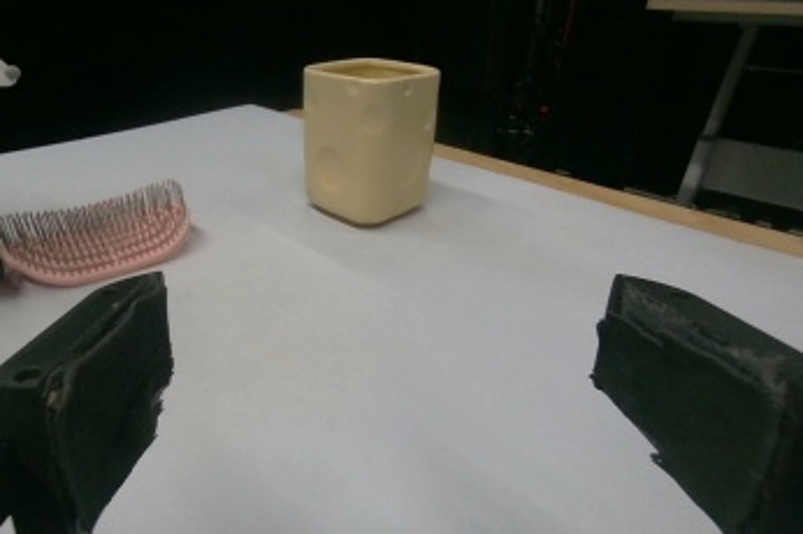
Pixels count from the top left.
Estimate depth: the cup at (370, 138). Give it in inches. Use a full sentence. The depth of the cup at (370, 138) is 13.6 in.
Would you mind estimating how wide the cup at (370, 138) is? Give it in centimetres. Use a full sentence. Width-wise, the cup at (370, 138) comes in at 9.8 cm.
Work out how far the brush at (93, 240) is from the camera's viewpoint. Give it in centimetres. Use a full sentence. From where the picture was taken, the brush at (93, 240) is about 33.9 cm away.
